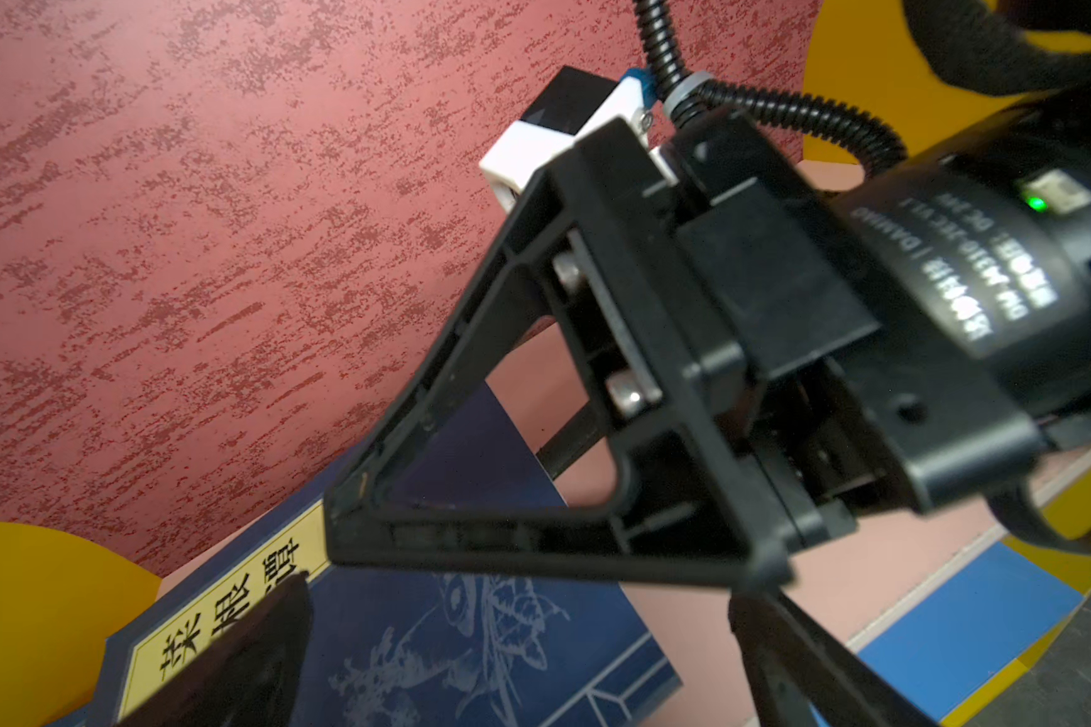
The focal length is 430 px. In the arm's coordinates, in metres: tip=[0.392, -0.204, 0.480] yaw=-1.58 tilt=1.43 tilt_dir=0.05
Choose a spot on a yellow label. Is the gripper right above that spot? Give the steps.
Yellow label: pixel (293, 550)
Where the gripper would land: (565, 657)
Offset right in the picture ≈ -0.111 m
Offset up in the picture ≈ 0.053 m
Picture right, in the arm's axes = (cos(yaw), sin(yaw)) = (cos(-1.58), sin(-1.58)) = (-0.009, -1.000)
Picture up, in the arm's axes = (-sin(yaw), cos(yaw)) = (1.000, -0.009)
Move = offset right · picture right + offset up · picture up = -0.111 · (-0.009, -1.000) + 0.053 · (1.000, -0.009) = (0.054, 0.111) m
Goal = tip + move = (0.392, -0.204) + (0.054, 0.111) = (0.446, -0.093) m
Length of the move = √(0.054² + 0.111²) = 0.123 m
Lined up (within 0.02 m)? 0.123 ≥ 0.02, so no
